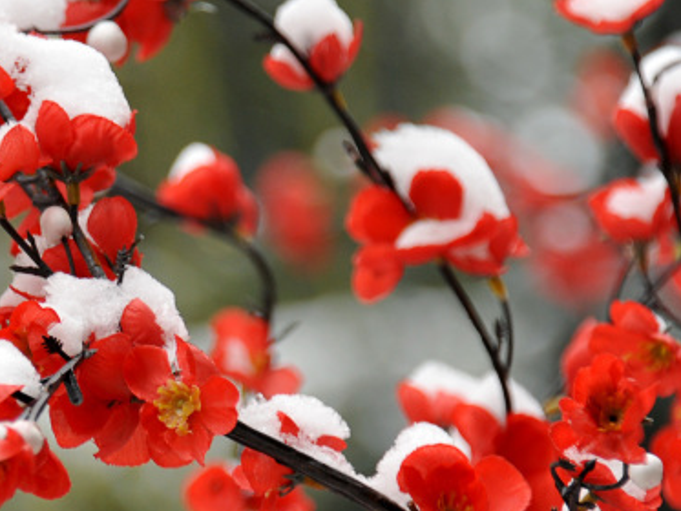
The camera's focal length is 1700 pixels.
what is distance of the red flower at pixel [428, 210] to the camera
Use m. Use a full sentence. In this image, the depth of the red flower at pixel [428, 210] is roughly 0.430 m.
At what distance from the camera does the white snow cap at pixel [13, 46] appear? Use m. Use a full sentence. The white snow cap at pixel [13, 46] is at a depth of 0.342 m.
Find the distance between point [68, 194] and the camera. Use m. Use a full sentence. The distance between the lens and point [68, 194] is 0.333 m.
